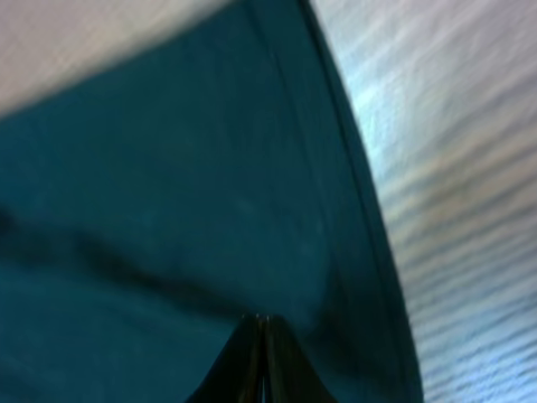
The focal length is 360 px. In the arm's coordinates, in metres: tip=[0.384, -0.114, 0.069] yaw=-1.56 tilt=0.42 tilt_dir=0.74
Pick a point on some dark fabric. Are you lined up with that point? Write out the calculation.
Dark fabric: pixel (149, 211)
Where the gripper would land: (310, 257)
Gap right in the picture ≈ -0.088 m
Gap up in the picture ≈ 0.016 m
Picture right, in the arm's axes = (cos(yaw), sin(yaw)) = (cos(-1.56), sin(-1.56)) = (0.011, -1.000)
Picture up, in the arm's axes = (-sin(yaw), cos(yaw)) = (1.000, 0.011)
Move = gap right × picture right + gap up × picture up = -0.088 × (0.011, -1.000) + 0.016 × (1.000, 0.011) = (0.015, 0.088) m
New position = tip + move = (0.384, -0.114) + (0.015, 0.088) = (0.399, -0.026) m
Length of the move = √(0.015² + 0.088²) = 0.089 m
Lined up (within 0.02 m)? 0.089 ≥ 0.02, so no
